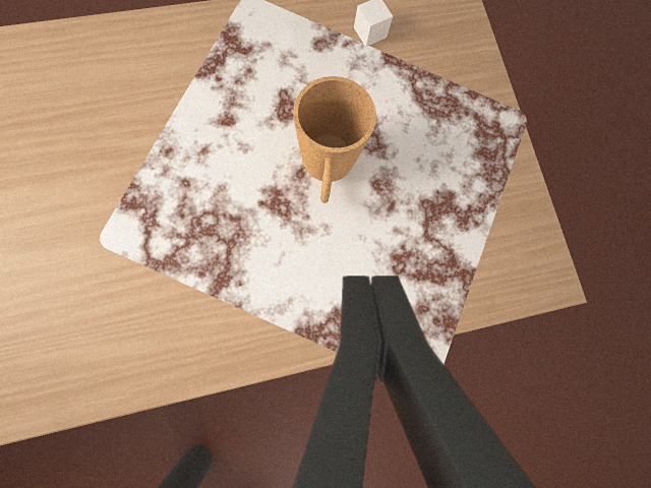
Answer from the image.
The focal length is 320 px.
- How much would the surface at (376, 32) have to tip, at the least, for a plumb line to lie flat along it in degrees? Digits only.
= 0
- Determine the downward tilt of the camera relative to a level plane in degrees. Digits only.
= 79
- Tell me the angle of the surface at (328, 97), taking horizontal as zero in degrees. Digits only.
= 86
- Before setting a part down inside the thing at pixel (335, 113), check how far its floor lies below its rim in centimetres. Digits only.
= 10.3
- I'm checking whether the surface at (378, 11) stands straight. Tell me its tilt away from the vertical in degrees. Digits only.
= 90
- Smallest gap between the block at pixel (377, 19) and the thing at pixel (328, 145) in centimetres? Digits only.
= 14.9
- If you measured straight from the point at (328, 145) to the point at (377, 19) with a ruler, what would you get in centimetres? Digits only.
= 19.2
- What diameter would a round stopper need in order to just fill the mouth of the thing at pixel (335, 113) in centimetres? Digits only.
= 8.0
